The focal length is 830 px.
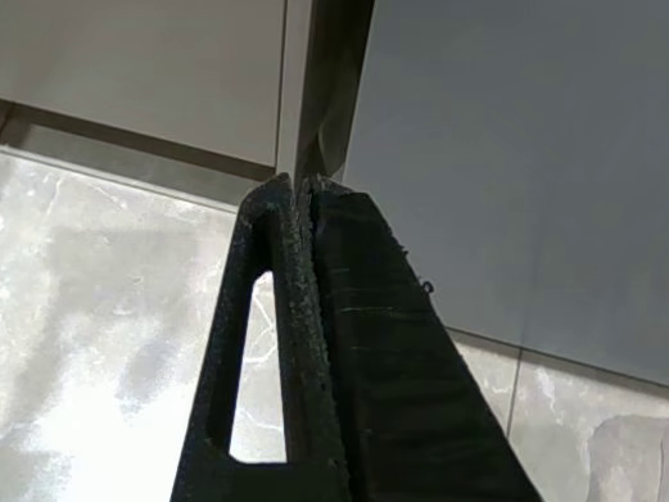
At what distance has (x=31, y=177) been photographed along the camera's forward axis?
33.66 inches

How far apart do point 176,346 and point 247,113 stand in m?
0.24

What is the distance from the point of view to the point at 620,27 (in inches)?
17.07

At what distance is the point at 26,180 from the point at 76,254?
0.346 feet

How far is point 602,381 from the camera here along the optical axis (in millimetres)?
814

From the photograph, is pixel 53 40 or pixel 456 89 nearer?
pixel 456 89

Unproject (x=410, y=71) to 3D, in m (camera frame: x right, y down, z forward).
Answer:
(0.044, -0.108, 0.503)

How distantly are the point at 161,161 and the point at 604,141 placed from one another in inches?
19.75

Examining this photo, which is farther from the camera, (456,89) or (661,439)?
(661,439)

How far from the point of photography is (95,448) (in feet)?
2.48

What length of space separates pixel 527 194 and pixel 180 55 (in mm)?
292

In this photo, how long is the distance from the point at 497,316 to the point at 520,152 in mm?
236

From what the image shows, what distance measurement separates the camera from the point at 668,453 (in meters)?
0.75

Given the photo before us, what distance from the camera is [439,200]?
613 millimetres

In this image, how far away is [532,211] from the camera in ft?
1.93

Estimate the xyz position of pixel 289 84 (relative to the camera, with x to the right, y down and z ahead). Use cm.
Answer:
(-3.8, -13.5, 66.5)

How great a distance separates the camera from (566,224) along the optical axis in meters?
0.59

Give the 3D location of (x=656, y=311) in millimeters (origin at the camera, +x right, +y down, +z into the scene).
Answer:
(240, 45, 654)

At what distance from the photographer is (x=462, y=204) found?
0.61 meters

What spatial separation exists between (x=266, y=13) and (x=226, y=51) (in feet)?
0.20
